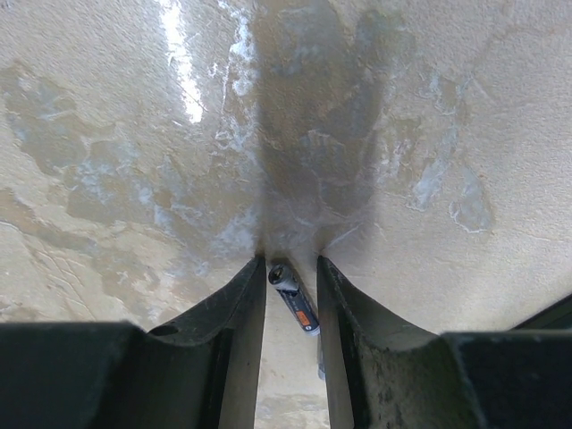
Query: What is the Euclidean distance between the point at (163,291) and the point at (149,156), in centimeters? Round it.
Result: 7 cm
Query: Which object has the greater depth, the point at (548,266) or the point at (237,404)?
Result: The point at (548,266)
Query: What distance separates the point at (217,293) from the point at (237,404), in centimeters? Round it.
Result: 3 cm
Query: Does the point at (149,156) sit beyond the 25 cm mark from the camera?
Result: No
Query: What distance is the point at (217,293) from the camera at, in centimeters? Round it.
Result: 10 cm
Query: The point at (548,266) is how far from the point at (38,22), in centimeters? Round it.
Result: 20 cm
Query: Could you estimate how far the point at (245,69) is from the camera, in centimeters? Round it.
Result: 10 cm
